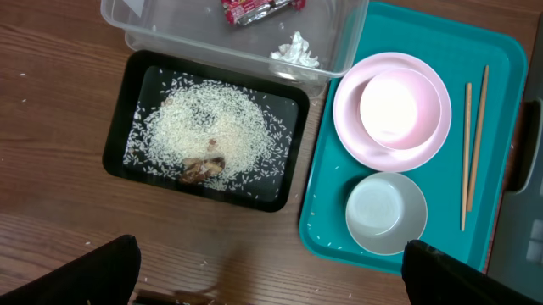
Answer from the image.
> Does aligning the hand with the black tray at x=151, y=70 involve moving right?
no
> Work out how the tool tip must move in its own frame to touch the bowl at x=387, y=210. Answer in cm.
18.3 right, 20.1 down, 28.1 forward
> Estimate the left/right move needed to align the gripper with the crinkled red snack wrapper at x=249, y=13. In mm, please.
32 left
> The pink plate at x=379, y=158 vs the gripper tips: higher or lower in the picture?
higher
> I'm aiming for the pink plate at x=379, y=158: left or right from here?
right
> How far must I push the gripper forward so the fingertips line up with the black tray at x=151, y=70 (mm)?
369
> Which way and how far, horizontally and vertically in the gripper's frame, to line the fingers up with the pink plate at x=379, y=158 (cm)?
16.8 right, 12.5 down
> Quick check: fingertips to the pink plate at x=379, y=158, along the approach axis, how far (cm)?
31.5
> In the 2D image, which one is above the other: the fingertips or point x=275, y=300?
the fingertips
